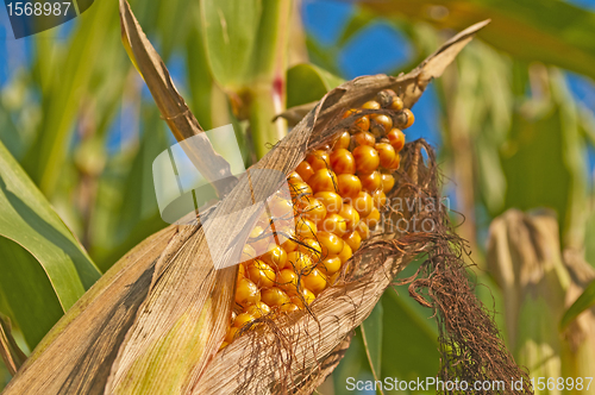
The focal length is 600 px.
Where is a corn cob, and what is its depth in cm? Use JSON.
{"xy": [319, 215], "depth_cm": 20.6}
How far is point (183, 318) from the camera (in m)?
0.178
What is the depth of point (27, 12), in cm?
29.1
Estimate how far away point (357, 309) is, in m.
0.204
